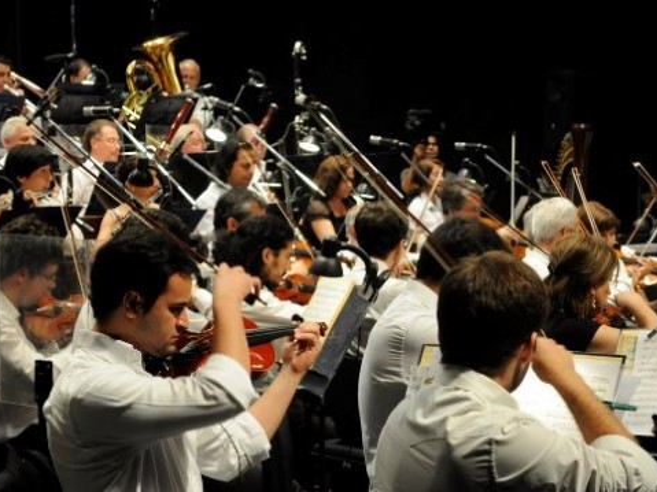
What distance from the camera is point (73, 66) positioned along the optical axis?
64.0ft

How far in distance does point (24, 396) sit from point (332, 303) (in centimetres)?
120

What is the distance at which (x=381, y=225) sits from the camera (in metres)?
9.72

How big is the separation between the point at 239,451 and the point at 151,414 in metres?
0.81

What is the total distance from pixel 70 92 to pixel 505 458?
13528 mm

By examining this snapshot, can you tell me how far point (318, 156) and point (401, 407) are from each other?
11.0 metres

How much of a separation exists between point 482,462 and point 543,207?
657 cm

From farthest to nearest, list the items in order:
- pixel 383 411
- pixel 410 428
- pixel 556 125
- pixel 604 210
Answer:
pixel 556 125 > pixel 604 210 > pixel 383 411 > pixel 410 428

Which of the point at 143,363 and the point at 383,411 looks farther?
the point at 383,411

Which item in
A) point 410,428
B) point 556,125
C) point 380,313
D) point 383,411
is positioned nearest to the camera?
point 410,428

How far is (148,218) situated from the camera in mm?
6901

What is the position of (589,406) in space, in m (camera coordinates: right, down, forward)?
(0.51, 0.32, 4.55)

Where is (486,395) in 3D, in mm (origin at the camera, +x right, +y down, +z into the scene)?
(299, 283, 4394)

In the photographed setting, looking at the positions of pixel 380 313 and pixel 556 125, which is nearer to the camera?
pixel 380 313

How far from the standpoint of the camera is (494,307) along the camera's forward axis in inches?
176

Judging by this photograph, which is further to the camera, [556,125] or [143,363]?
[556,125]

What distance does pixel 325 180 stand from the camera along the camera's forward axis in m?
14.8

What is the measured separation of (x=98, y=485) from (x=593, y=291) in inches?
133

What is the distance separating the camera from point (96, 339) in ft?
15.9

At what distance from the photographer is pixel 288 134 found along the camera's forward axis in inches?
791

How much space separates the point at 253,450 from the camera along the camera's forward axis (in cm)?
529

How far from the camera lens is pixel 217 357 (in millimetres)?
4641

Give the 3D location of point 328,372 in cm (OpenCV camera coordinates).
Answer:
(0, 36, 659)
